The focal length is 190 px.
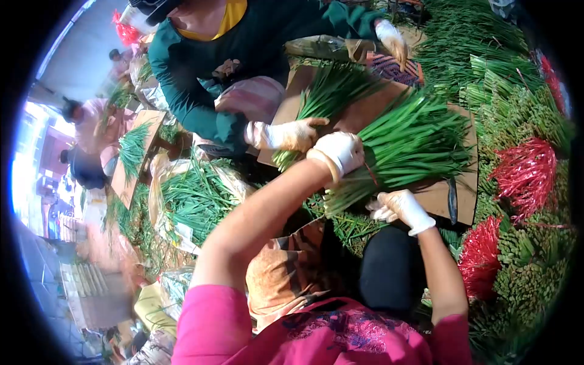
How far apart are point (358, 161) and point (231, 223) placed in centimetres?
24.1

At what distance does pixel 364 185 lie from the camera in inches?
15.31

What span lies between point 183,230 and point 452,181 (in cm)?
93.7

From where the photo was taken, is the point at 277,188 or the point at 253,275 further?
the point at 253,275

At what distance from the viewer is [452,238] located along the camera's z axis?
0.491m

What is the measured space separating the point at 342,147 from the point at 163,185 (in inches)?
32.33

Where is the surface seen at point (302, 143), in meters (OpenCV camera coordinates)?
(0.009, -0.095, 0.446)

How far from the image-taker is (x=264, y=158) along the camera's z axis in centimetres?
50.7

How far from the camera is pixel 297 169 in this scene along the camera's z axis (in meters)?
0.300

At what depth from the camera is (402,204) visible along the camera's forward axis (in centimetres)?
32.7

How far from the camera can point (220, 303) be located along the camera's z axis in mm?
160

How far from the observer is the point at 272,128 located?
1.425 feet

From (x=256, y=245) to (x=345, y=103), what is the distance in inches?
18.01

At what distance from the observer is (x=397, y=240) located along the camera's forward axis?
1.209 feet

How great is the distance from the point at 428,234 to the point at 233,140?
0.463 meters

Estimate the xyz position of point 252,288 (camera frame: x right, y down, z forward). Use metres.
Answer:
(-0.113, 0.259, 0.395)

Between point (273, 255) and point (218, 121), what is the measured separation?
1.109ft

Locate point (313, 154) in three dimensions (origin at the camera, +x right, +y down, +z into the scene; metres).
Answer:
(0.026, -0.050, 0.319)

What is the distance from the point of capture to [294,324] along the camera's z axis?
0.214 m
